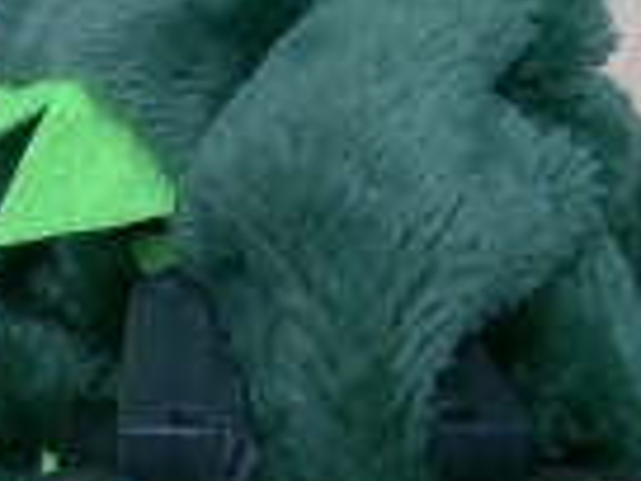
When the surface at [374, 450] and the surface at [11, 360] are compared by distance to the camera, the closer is the surface at [374, 450].
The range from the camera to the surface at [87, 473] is 7 cm.
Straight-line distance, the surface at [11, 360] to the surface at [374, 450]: 5 cm.
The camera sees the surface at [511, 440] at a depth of 8 cm.
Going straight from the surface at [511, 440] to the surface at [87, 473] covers 3 cm.
